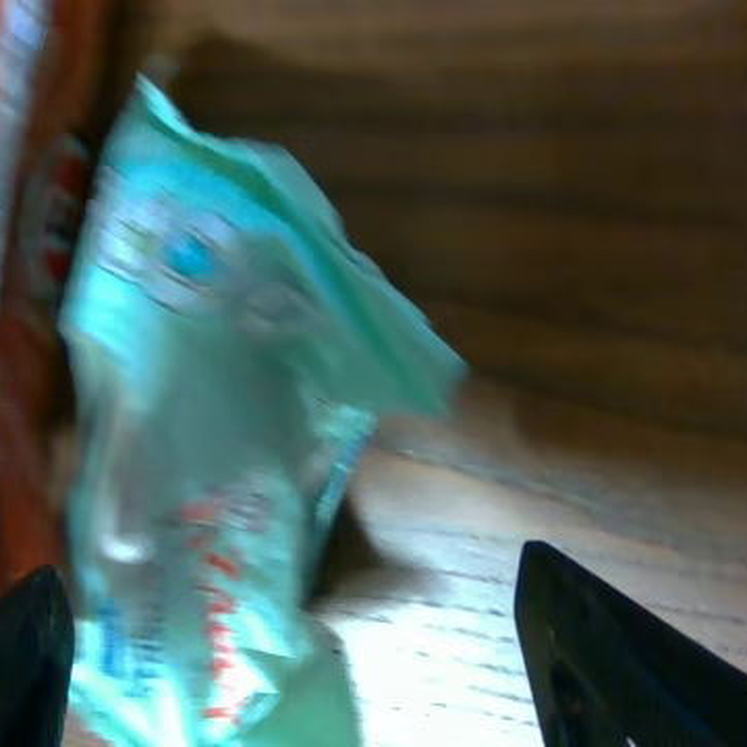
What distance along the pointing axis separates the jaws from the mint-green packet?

roughly 1.7 centimeters

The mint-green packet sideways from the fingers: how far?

0.3 centimeters left

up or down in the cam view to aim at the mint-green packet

up

